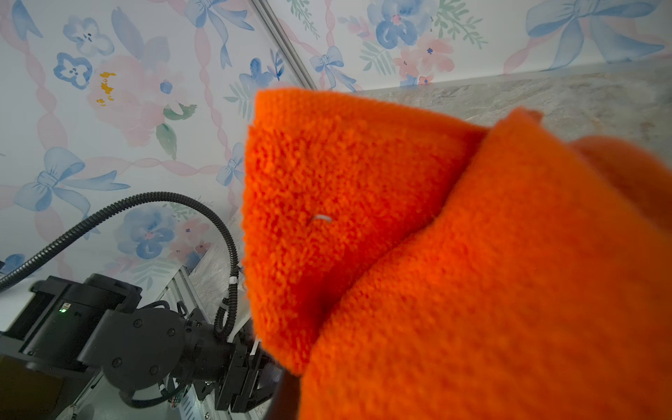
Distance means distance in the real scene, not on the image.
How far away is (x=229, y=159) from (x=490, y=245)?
81.7 centimetres

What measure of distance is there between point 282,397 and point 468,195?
7.0cm

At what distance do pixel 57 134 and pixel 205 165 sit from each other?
1.020 feet

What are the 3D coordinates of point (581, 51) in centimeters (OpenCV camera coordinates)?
(43.4, -24.5, 39.0)

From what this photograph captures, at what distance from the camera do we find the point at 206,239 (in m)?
0.79

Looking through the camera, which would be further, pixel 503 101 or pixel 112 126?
pixel 112 126

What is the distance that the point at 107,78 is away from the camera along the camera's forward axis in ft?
1.79

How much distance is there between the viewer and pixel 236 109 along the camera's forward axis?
0.76 m

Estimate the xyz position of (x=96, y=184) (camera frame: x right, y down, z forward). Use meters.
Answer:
(-0.551, -0.060, 0.576)

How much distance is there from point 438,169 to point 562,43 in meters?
0.57

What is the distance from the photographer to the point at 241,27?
0.71 meters

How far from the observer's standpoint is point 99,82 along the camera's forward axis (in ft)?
1.76

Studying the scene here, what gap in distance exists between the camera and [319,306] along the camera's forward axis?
63 mm

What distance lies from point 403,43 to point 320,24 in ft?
0.82

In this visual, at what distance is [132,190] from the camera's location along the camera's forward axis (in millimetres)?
624

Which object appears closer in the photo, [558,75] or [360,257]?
[360,257]

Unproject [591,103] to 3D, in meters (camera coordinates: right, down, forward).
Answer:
(0.412, -0.151, 0.358)

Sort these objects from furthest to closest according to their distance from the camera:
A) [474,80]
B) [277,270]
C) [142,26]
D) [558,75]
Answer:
[142,26] > [474,80] > [558,75] > [277,270]

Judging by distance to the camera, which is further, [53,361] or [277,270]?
[53,361]

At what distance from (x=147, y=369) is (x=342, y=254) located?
235 millimetres

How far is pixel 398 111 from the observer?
5.9cm

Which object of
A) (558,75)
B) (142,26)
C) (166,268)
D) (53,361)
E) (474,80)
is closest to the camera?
(53,361)

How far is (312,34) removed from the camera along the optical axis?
0.70 meters
